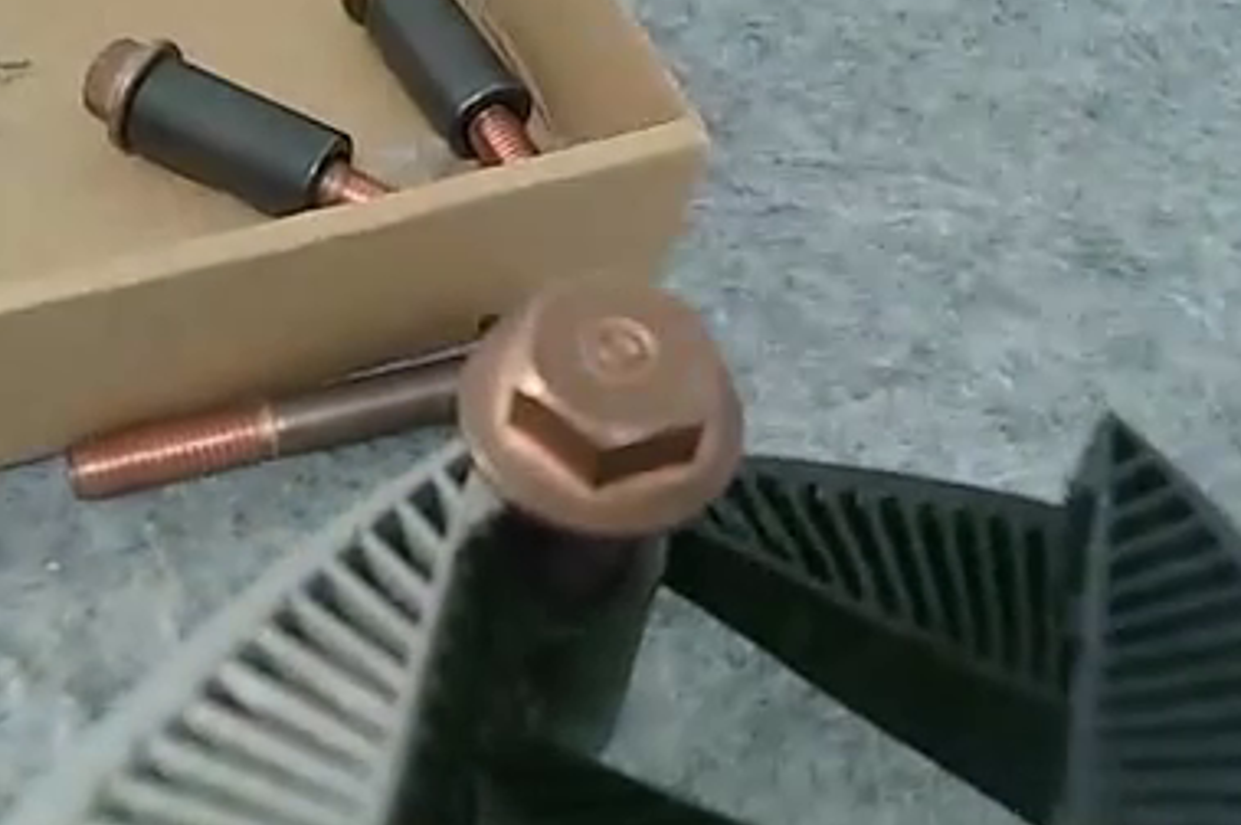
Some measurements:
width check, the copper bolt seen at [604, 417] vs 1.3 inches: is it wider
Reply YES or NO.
NO
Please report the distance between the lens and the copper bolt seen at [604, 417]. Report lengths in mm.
109 millimetres
